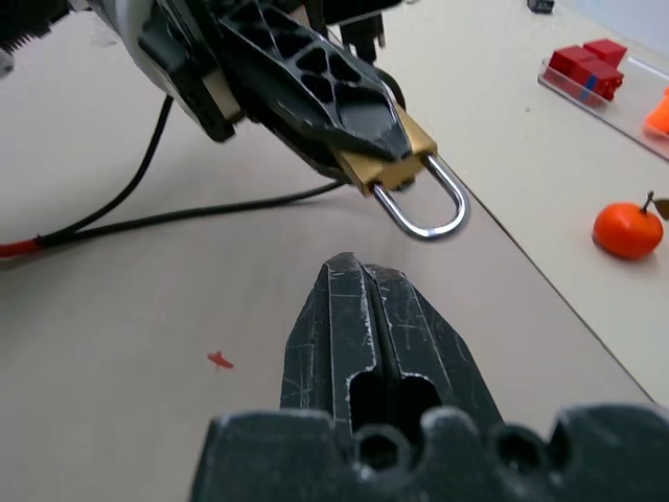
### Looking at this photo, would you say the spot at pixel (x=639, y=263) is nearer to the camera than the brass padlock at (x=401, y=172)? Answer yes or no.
No

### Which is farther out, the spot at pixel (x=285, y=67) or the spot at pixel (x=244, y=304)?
The spot at pixel (x=244, y=304)

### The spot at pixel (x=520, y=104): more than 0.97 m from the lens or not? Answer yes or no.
No

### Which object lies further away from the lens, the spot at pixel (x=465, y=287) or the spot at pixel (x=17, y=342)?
The spot at pixel (x=465, y=287)

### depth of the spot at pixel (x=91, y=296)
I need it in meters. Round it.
About 0.24 m

